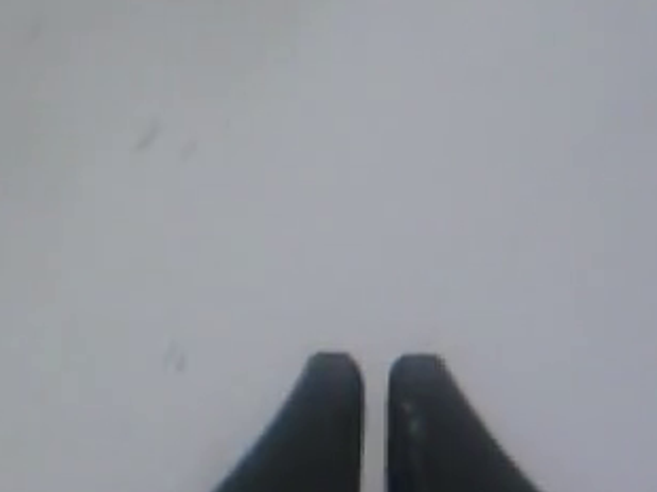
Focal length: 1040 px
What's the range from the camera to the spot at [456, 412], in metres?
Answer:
About 0.102 metres from the camera.
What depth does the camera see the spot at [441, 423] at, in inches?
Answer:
Estimated at 3.9 inches.
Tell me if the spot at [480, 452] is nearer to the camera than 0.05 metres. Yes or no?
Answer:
No.
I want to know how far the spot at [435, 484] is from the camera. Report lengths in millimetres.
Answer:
Around 86 millimetres.
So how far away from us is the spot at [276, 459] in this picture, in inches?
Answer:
Roughly 3.5 inches.
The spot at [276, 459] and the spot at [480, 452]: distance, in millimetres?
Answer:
Approximately 18 millimetres.
